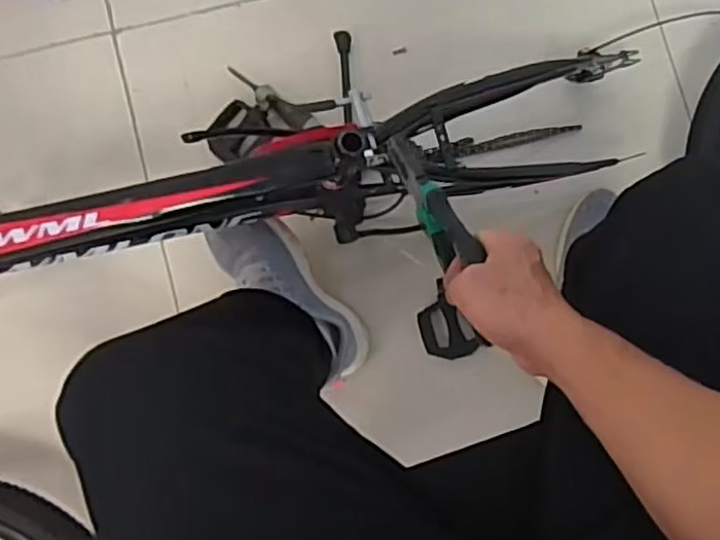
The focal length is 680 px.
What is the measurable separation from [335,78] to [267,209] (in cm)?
28.1

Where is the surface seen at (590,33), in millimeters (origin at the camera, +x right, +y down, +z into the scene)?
(357, -367, 1002)

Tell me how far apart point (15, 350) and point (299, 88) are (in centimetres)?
54.8

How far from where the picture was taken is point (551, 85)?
1.002m

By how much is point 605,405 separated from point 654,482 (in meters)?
0.053

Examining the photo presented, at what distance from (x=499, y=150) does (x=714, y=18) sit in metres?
0.391

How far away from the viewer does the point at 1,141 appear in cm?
110.0

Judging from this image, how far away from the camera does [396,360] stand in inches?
38.10

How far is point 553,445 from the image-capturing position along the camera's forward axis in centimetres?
48.2

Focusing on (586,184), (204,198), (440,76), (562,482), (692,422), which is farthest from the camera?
(440,76)

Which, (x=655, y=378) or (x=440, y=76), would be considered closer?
(x=655, y=378)

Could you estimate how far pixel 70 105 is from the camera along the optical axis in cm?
110.4

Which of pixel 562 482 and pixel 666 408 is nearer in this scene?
pixel 666 408

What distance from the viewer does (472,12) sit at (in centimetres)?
103.3

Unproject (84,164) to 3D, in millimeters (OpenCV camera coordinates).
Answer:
(-372, -151, 1102)

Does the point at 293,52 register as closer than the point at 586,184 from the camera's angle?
No

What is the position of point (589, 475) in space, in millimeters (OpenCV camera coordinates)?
(159, 143, 450)

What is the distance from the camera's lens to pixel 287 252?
3.031ft

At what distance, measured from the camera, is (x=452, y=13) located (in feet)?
3.390

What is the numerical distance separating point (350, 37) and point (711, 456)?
84.9 cm

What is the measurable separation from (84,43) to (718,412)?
1.027 metres

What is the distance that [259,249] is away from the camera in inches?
35.43

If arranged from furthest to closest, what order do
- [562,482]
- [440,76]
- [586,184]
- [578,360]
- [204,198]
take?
[440,76] > [586,184] > [204,198] > [562,482] > [578,360]
